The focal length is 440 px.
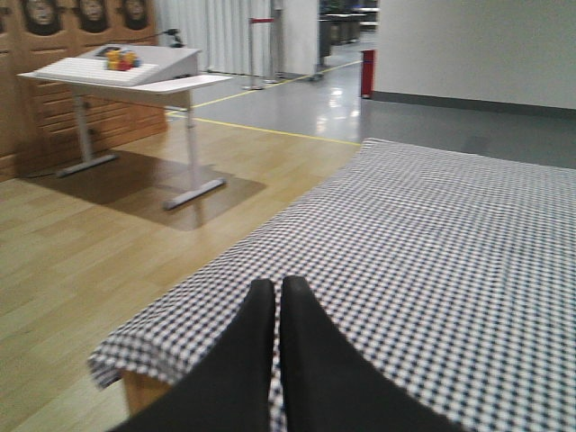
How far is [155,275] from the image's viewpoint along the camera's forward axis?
1859 mm

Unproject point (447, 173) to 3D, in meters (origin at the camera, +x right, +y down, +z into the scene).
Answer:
(0.587, -0.085, 1.548)

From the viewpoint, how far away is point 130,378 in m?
0.844

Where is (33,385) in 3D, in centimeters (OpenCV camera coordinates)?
(-71.2, 54.9, 131.6)

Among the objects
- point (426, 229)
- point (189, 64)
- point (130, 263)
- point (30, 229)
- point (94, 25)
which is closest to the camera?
point (426, 229)

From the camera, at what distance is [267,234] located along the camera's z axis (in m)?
1.145

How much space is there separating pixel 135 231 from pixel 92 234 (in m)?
0.202

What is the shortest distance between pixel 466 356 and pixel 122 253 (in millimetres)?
1637

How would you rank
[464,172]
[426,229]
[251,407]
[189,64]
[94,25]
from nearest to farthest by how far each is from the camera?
[251,407], [426,229], [464,172], [189,64], [94,25]

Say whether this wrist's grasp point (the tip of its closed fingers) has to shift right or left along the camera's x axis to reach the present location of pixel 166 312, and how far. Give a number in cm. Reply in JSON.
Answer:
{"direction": "left", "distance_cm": 21.8}

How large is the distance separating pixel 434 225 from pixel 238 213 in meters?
1.393

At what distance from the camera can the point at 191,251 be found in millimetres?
2049

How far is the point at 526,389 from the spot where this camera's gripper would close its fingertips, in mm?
718

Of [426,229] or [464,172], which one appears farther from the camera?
[464,172]

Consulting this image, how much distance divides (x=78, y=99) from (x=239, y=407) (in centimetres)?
324.8

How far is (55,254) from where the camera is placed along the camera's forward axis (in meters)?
2.023

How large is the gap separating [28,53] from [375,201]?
2.564 m

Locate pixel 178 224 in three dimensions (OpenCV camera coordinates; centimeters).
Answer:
(-50.9, 13.8, 229.9)

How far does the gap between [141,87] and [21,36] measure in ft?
3.778

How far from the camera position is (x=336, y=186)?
4.746 feet

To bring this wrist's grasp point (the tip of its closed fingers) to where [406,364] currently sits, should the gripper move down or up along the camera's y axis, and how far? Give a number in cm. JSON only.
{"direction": "down", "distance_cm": 23.8}

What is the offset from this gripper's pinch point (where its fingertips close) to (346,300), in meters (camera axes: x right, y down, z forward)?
(0.135, 0.172, 0.763)

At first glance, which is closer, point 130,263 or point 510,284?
point 510,284

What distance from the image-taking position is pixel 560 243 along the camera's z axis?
1080mm

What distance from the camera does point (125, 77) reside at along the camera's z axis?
228.2cm

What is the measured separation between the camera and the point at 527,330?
78.7 cm
